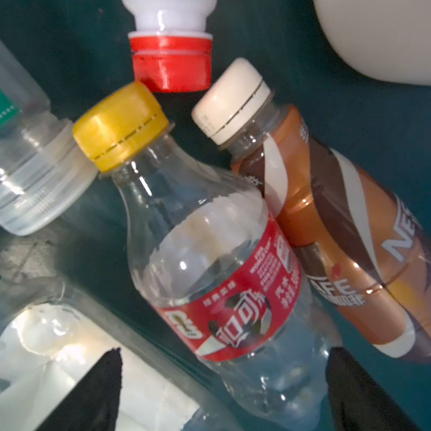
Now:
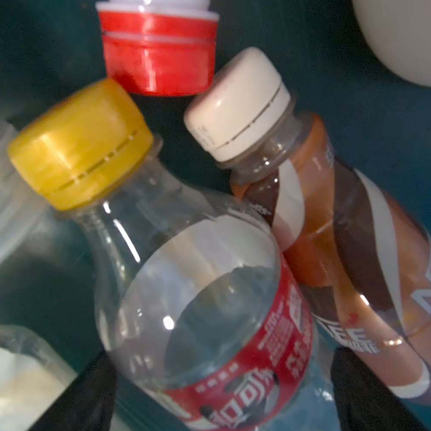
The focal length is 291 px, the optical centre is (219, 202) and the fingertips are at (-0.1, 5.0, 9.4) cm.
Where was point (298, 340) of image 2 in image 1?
[286, 277]
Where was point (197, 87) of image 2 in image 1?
[198, 85]
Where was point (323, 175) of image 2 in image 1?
[299, 148]
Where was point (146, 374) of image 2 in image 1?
[166, 296]
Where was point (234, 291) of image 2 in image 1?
[230, 229]
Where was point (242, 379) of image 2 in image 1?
[239, 297]
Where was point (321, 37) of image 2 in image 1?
[298, 49]
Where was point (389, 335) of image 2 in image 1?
[369, 283]
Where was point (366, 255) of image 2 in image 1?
[341, 212]
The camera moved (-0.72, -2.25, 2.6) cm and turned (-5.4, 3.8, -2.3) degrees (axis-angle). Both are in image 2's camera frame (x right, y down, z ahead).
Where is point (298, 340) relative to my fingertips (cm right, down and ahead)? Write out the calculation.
In image 1: (286, 277)
Lens distortion: small
Without the rotation = (286, 277) rotated by (5.4, -3.8, 2.3) degrees = (262, 250)
Parallax in y = 250 − 340 = -90 px
Pixels from centre = 250 − 202 = 48 px
Depth = (focal length × move down − pixels from centre × move ahead) / parallax = (291 × (-2.25) − 48 × 2.6) / (-90) = (-654.75 − 124.8) / (-90) = -779.55 / (-90) = 8.7 cm
Right of the camera ≈ 2.4 cm
Down from the camera ≈ 3.9 cm
From the fingertips = (right, down, depth) − fingertips = (2.4, 3.9, 8.7) − (-0.1, 5.0, 9.4) = (2.5, -1.1, -0.7) cm
Between the fingers? maybe
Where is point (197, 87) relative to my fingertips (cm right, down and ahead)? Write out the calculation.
In image 1: (198, 85)
Lens distortion: small, but non-square pixels can throw off triangulation
Estimated depth ≈ 7.8 cm
Right of the camera ≈ -0.6 cm
Down from the camera ≈ -2.9 cm
From the fingertips = (right, down, depth) − fingertips = (-0.6, -2.9, 7.8) − (-0.1, 5.0, 9.4) = (-0.5, -7.9, -1.6) cm
Between the fingers? no
